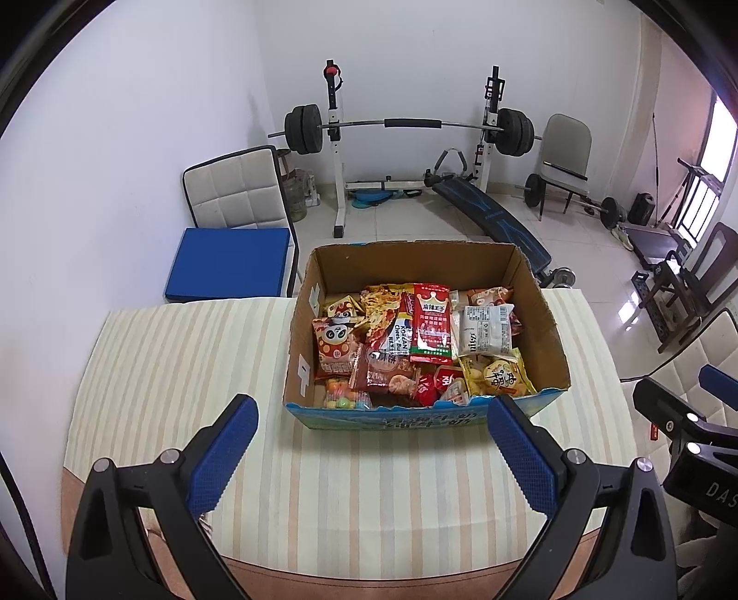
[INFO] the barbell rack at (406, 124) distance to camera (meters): 1.329
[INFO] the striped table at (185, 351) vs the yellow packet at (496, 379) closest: yellow packet
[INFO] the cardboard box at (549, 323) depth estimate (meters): 0.315
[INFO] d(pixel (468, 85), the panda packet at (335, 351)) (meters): 1.886
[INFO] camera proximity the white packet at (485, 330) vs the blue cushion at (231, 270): white packet
